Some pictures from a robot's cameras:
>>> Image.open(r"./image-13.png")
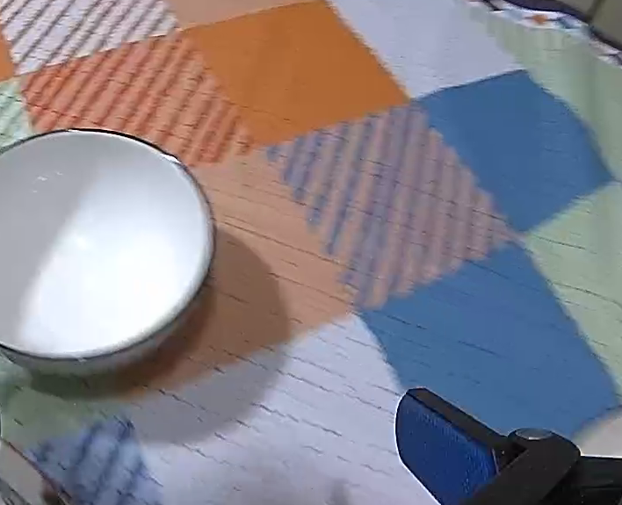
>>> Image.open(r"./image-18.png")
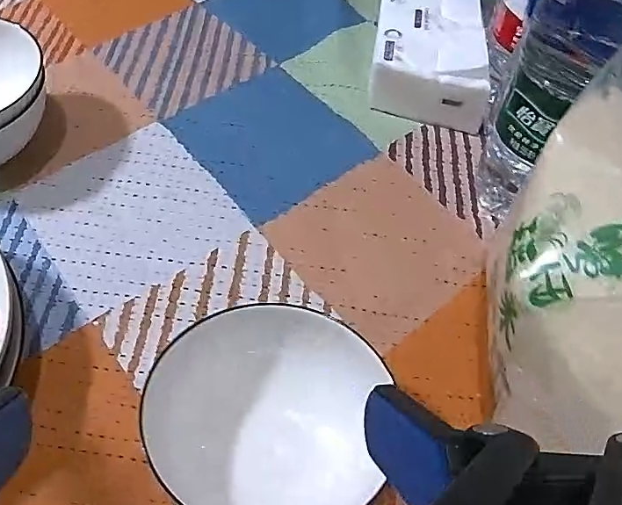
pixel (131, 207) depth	17 in.
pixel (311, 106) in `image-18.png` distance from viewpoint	20 in.
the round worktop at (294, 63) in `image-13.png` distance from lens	17 in.
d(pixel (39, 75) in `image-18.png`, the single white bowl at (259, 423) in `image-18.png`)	10 in.
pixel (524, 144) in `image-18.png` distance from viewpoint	16 in.
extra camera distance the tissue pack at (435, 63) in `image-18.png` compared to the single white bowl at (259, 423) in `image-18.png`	6 in.
